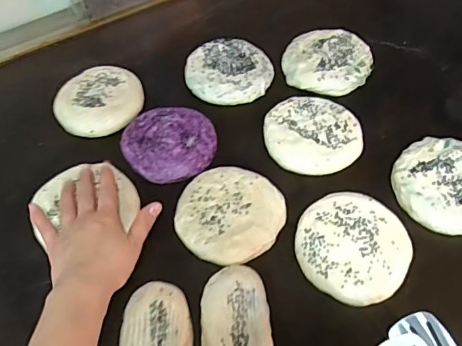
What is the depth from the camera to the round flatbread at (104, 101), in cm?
65.2
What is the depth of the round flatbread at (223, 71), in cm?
67.4
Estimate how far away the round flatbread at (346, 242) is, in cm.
50.5
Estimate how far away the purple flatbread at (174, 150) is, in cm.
60.3
